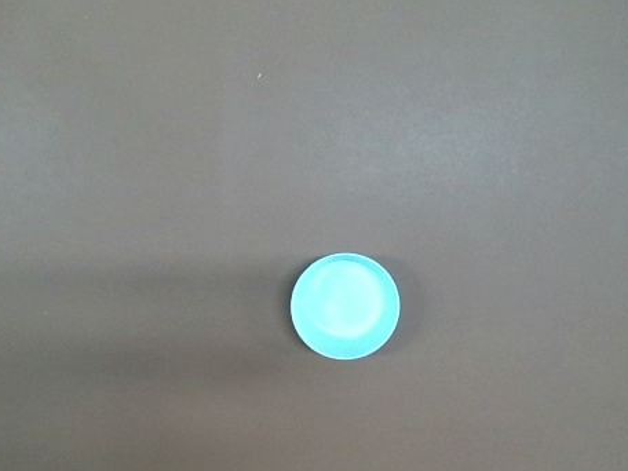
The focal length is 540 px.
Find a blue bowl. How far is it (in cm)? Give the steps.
Pixel: (343, 305)
Opposite edges: (289, 307), (401, 307)
Size in the image = 401 - 289 = 112 px
Actual size ~ 12.6 cm
Depth = focal length * actual size / size in the image = 540 * 12.6 / 112 = 60.8 cm
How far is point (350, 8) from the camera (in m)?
0.57
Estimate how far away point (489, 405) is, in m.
0.65
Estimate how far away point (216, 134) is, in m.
0.60
